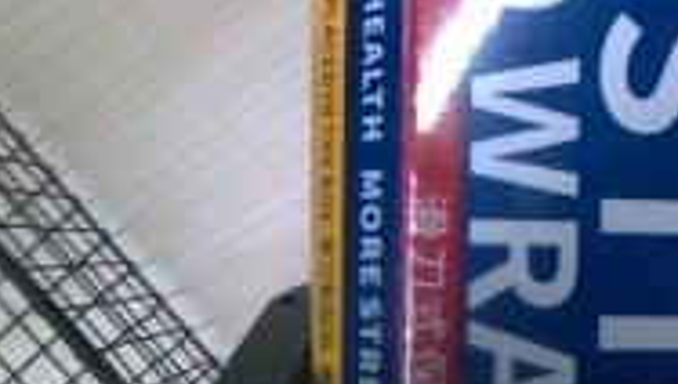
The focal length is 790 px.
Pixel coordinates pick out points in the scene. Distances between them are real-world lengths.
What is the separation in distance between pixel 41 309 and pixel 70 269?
0.279ft

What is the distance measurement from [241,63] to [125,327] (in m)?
0.091

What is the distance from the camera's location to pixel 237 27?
10.24 inches

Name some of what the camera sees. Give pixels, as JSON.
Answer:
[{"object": "wrap box", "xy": [600, 215]}]

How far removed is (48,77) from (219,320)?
0.092 metres

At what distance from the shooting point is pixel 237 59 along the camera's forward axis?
0.259 metres

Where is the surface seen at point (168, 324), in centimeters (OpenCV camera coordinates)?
(-5.3, 4.3, 25.7)

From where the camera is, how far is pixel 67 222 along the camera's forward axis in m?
0.263

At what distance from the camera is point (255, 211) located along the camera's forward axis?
0.256 m

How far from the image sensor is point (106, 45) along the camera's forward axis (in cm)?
26.5

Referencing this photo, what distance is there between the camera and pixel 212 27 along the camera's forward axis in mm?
261

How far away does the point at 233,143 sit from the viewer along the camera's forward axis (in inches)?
10.15

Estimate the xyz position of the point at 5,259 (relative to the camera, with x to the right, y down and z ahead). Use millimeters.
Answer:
(-70, 15, 181)

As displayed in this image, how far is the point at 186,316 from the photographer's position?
0.257m
